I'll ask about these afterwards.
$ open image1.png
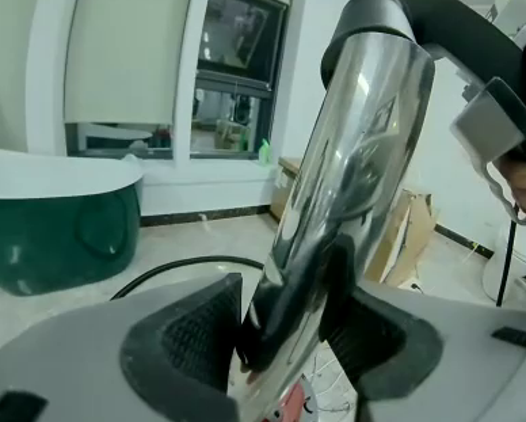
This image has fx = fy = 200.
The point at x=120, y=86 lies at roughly 3.4 feet from the camera.
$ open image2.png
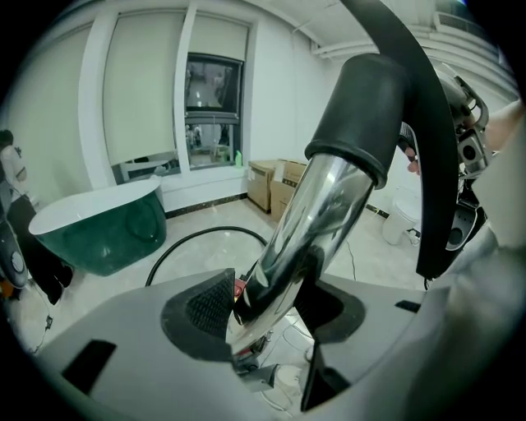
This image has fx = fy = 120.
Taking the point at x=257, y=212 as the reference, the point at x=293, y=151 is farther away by 1.4 feet.
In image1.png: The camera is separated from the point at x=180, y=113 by 3.9 feet.
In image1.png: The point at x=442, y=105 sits 4.7 feet from the camera.
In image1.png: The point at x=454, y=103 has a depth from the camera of 4.4 feet.
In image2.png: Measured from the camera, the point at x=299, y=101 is 4.9 feet away.
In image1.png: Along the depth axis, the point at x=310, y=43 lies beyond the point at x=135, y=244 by 0.6 feet.
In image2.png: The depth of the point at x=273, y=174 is 3.7 feet.
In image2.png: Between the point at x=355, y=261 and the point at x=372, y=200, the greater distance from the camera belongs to the point at x=372, y=200.
